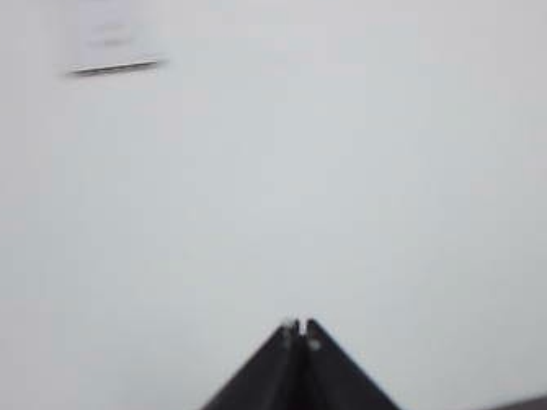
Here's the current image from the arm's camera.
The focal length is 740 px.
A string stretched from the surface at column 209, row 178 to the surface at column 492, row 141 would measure 0.340m.
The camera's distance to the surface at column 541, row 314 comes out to 0.936m.
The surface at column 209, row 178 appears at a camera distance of 0.807m.
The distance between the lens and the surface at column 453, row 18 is 0.847m.
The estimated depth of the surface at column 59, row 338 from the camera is 0.804m.
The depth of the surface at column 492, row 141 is 0.875m.
